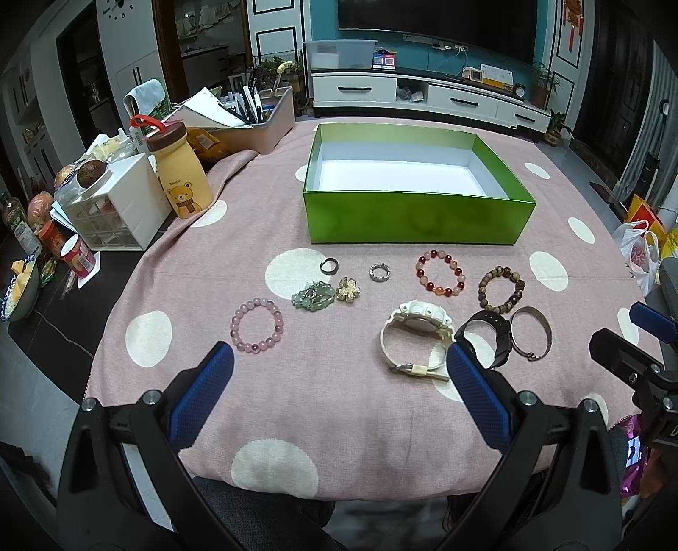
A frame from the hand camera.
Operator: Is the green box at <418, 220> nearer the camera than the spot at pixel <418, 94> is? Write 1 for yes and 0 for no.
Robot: 1
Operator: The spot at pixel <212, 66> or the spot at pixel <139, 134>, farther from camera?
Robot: the spot at pixel <212, 66>
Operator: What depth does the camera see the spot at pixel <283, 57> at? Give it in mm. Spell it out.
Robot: one thousand five hundred twenty-seven millimetres
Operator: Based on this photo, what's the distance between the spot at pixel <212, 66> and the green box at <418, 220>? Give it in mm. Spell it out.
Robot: three thousand seven hundred twenty-seven millimetres
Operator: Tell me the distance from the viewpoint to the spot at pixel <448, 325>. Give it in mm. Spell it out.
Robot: two hundred two millimetres
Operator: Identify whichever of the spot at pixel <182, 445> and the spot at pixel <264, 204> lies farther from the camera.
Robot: the spot at pixel <264, 204>
